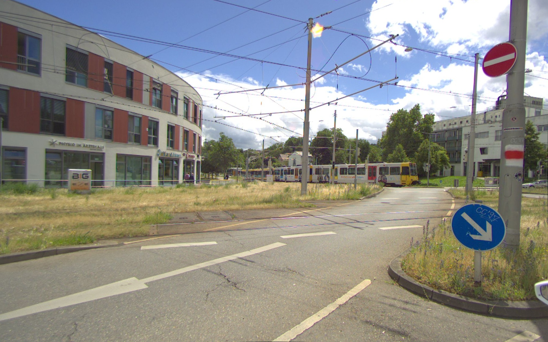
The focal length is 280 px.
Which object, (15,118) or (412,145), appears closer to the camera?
(15,118)

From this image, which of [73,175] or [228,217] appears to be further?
[73,175]

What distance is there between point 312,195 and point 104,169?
63.5ft

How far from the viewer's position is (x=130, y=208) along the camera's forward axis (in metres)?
10.2

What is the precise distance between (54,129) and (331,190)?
2110 centimetres

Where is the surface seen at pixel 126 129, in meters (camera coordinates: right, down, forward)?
(-14.21, -3.95, 26.67)

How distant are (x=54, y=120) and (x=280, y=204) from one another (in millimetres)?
19851

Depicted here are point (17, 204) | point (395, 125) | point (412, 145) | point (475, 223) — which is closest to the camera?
point (475, 223)

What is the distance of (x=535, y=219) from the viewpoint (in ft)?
26.6

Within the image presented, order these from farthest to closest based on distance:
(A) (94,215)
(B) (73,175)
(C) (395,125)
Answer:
(C) (395,125), (B) (73,175), (A) (94,215)

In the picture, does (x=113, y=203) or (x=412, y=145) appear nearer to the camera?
(x=113, y=203)

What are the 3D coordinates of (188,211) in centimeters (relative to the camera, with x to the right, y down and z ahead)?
(-311, 132, 998)

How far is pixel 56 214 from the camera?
27.5ft

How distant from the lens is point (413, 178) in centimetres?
3899

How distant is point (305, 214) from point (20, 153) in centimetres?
2171

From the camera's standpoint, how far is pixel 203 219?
8.51 meters

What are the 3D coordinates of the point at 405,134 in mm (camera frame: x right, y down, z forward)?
(34716, -9858, 75658)

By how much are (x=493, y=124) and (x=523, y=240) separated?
74221 millimetres

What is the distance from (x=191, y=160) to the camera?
4040 cm

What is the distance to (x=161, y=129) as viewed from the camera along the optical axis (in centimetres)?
3115

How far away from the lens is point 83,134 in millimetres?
22935

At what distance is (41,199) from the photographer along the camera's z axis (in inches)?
493

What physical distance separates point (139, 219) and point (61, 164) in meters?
18.6
